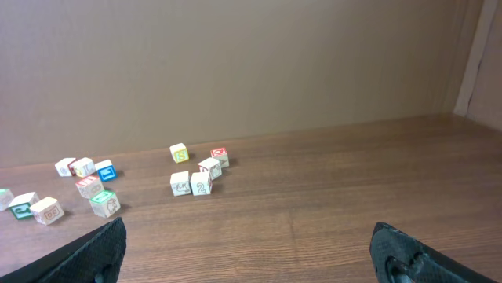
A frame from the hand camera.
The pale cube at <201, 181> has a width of 1.4 inches.
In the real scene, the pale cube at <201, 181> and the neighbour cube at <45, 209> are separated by 10.0 inches, point to point.
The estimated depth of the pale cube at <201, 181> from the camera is 17.0 inches.
